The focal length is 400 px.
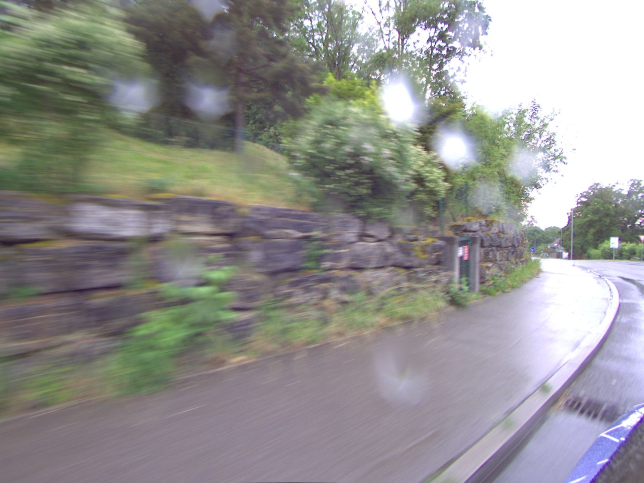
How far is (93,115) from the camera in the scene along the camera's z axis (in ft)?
12.3

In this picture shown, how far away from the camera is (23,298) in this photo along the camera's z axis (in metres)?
3.10

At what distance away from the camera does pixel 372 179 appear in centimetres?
645

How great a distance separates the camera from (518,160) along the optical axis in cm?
1774

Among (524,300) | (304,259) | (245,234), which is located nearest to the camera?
(245,234)

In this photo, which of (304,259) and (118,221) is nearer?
(118,221)

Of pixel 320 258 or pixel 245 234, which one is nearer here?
pixel 245 234

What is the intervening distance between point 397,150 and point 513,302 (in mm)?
4282

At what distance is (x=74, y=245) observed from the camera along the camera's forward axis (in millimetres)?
3423

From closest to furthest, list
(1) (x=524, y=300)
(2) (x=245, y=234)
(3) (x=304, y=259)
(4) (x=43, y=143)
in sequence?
(4) (x=43, y=143), (2) (x=245, y=234), (3) (x=304, y=259), (1) (x=524, y=300)

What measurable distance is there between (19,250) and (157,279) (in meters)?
1.23

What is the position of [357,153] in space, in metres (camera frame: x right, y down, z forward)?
(0.56, -1.34, 6.36)

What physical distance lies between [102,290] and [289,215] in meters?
2.49

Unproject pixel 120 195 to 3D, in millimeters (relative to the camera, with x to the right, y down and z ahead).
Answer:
(-2003, -440, 3846)

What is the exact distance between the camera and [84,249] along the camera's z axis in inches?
136

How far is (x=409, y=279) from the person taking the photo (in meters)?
7.17

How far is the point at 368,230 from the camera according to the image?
6.63 metres

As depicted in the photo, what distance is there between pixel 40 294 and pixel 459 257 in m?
7.30

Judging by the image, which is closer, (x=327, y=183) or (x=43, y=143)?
(x=43, y=143)

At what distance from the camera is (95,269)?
353 centimetres

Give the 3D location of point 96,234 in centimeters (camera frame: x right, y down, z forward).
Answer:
(-215, -6, 366)

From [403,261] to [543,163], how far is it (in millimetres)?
13044

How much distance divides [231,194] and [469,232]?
6693 millimetres
